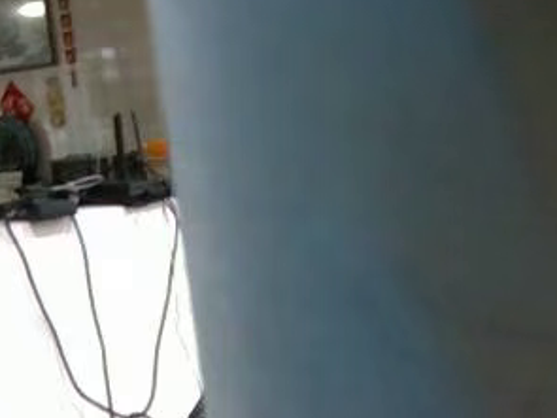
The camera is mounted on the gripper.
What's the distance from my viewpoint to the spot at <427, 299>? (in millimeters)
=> The range from the camera to the spot at <427, 299> is 50 millimeters.
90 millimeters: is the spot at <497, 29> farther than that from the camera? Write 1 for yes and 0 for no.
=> 0
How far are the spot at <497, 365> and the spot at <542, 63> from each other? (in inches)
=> Taking depth into account, the spot at <497, 365> and the spot at <542, 63> are 0.8 inches apart.
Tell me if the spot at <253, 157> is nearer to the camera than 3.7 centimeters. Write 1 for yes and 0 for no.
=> 0
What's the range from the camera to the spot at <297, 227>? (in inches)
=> The range from the camera to the spot at <297, 227> is 2.1 inches.
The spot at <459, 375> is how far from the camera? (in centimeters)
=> The distance between the lens and the spot at <459, 375> is 5.0 centimeters.
